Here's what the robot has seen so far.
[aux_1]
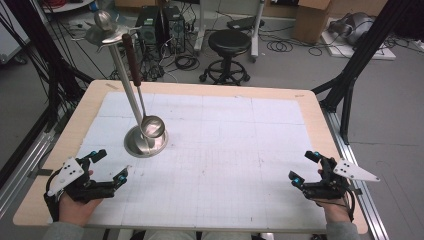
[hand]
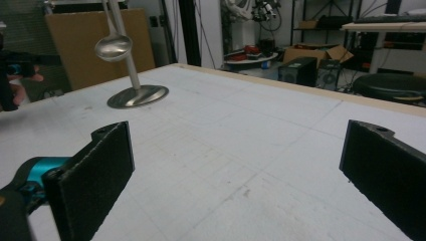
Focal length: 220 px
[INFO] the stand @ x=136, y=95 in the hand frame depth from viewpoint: 51.5 centimeters
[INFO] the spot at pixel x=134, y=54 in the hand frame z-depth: 202.7 centimeters
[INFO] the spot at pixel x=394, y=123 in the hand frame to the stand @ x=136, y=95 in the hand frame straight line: 48.8 centimeters
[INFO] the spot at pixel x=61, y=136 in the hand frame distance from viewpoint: 38.8 centimeters
